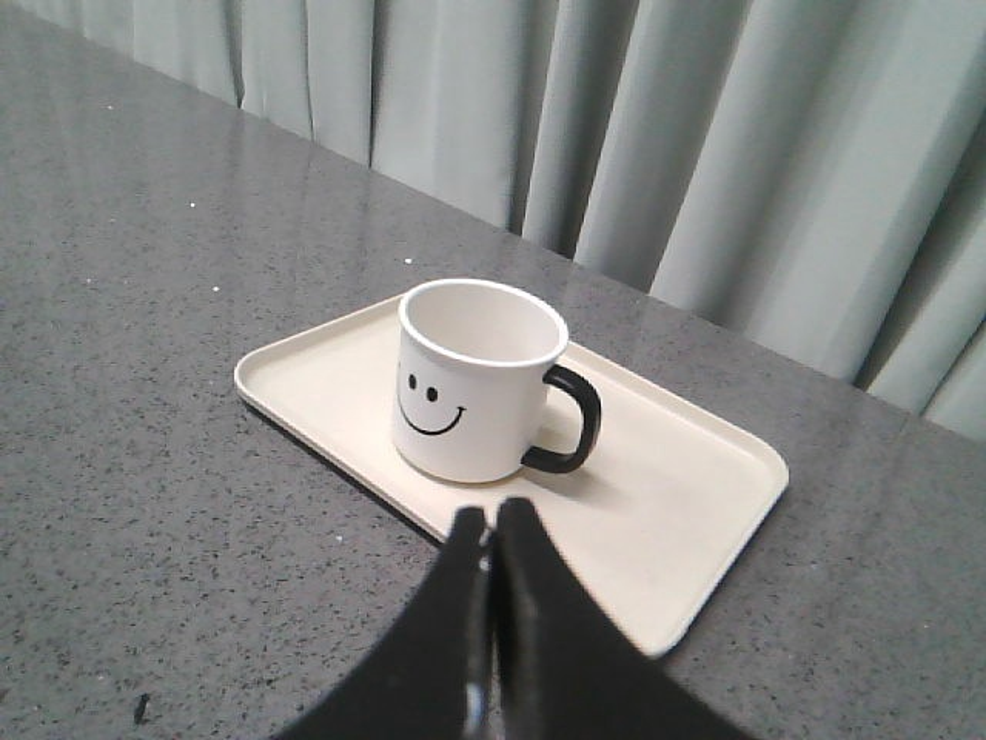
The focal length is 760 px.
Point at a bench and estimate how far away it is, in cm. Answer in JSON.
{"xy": [140, 464], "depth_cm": 40.2}
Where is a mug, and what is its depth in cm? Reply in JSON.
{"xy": [470, 378], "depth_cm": 38.0}
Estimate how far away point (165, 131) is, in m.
0.821
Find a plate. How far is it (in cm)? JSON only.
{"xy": [678, 540], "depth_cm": 42.2}
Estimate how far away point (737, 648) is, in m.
0.370
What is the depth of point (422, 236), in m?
0.714
